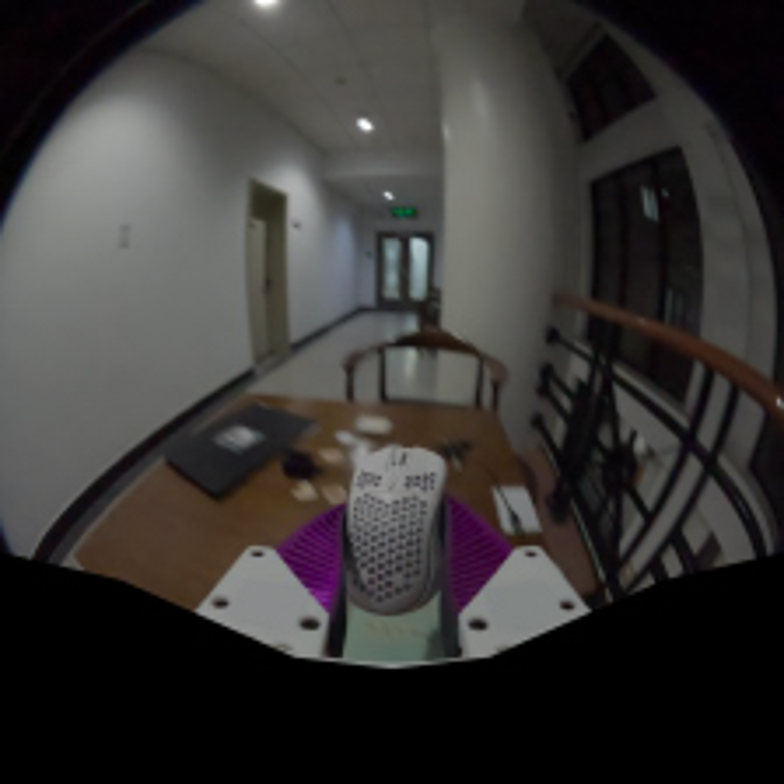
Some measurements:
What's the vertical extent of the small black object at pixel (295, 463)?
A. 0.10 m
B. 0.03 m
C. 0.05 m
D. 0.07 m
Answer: B. 0.03 m
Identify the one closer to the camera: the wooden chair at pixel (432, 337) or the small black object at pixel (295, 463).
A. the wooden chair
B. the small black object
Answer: B. the small black object
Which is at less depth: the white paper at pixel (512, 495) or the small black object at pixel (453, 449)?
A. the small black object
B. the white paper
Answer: B. the white paper
